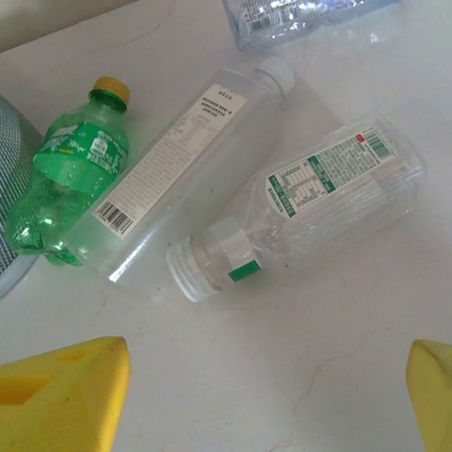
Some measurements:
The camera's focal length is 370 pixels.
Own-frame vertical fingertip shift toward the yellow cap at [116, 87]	up
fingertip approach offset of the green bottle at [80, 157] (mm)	191
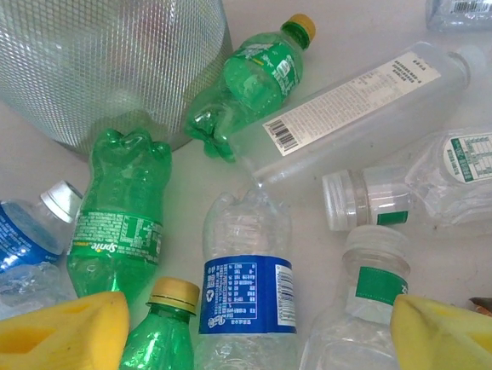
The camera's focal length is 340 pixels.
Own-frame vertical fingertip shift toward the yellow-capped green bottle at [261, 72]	up
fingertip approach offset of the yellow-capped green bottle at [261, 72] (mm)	216
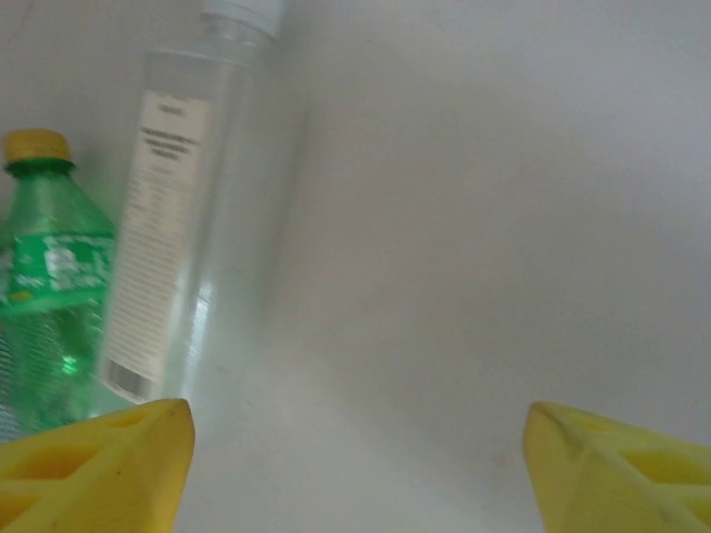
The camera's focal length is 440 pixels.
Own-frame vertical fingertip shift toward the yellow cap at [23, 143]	up
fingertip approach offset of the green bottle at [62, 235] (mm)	126
